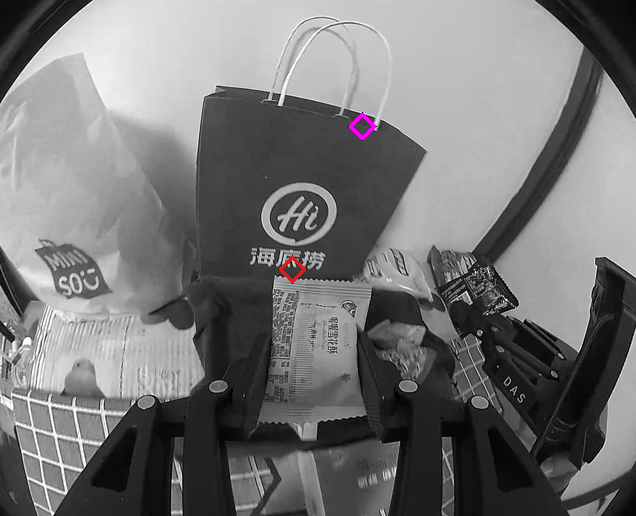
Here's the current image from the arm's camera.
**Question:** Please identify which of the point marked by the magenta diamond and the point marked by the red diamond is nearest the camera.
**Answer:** The nearer one is the point marked by the magenta diamond.

